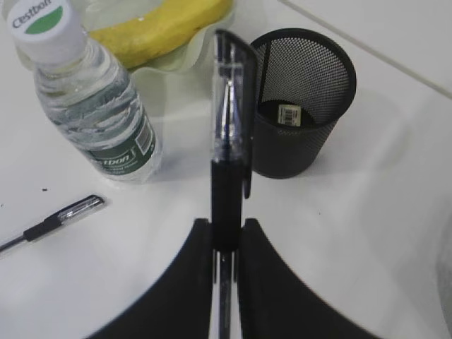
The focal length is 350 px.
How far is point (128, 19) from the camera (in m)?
0.39
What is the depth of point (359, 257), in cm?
29.4
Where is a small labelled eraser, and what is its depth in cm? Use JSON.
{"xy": [289, 114], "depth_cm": 33.6}
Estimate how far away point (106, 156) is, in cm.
25.5
